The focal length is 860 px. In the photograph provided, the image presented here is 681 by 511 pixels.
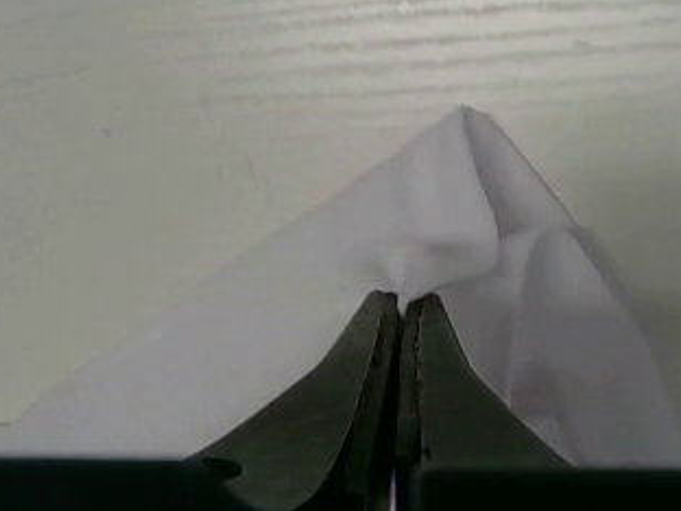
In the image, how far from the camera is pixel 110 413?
22.7cm

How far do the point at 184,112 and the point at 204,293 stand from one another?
0.044 meters

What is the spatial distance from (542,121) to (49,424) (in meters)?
0.148

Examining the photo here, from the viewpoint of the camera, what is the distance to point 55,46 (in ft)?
0.697

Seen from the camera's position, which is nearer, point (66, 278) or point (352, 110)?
point (352, 110)

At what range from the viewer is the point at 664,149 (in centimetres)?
17.6

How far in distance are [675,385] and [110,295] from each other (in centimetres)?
13.7

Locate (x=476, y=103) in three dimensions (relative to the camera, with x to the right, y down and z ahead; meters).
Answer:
(0.030, -0.033, 0.186)

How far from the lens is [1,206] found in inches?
8.84

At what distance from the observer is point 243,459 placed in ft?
0.263

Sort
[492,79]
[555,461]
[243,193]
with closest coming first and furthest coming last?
[555,461]
[492,79]
[243,193]

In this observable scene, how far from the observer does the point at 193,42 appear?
0.202m

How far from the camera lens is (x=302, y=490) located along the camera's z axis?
71mm

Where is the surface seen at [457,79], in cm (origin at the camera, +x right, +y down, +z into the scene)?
(2.6, -3.9, 18.6)

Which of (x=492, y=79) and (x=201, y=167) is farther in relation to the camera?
(x=201, y=167)

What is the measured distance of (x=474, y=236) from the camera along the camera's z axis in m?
0.190

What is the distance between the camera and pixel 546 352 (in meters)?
0.191

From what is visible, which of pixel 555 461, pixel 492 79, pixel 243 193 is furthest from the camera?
pixel 243 193

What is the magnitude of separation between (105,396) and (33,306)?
29 mm

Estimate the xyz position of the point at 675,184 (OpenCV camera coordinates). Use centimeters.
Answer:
(7.2, -1.5, 17.6)

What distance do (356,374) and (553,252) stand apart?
0.094m

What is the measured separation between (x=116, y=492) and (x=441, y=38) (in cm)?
16.4

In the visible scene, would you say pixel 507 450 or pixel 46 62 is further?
pixel 46 62
